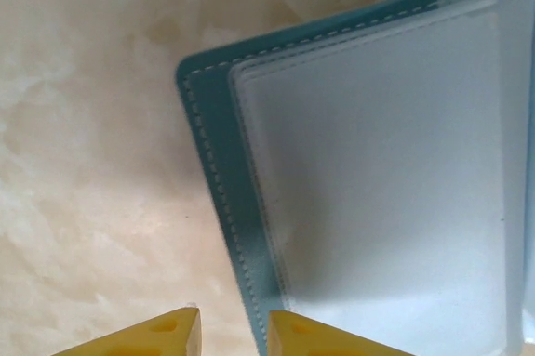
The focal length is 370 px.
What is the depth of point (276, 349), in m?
0.08
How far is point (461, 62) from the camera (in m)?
0.08
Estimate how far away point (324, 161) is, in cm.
9.6
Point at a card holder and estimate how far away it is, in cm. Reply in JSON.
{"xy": [360, 135], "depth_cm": 9.2}
